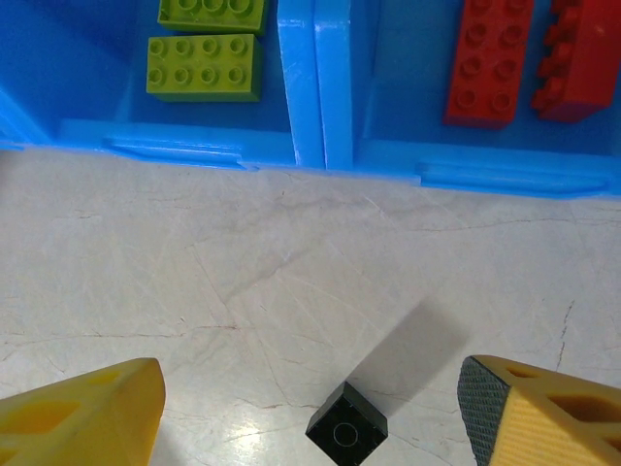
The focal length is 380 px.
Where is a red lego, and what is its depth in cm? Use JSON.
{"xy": [490, 55], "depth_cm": 18.6}
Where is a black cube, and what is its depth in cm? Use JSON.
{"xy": [347, 427], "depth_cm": 20.3}
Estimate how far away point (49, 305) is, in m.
0.262
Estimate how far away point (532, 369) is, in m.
0.081
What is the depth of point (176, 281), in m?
0.244
